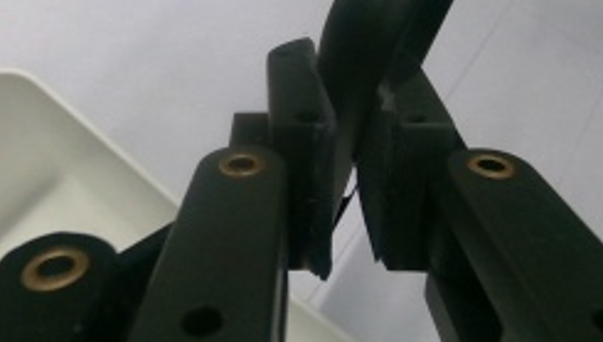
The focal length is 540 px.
What's the z-distance of the point at column 377, row 333 from the camera?
Answer: I'd estimate 29.7 cm.
What's the z-distance of the point at column 124, row 284 from the camera?
Answer: I'd estimate 7.0 cm.
What's the z-distance of the point at column 111, row 65 from the camera?
Answer: I'd estimate 35.3 cm.
What's the z-distance of the point at column 99, row 279 from the camera?
Answer: I'd estimate 6.4 cm.
What's the z-distance of the point at column 498, row 173 from the camera?
Answer: I'd estimate 8.0 cm.
What's the z-distance of the point at column 198, row 57 from the camera?
Answer: I'd estimate 36.4 cm.
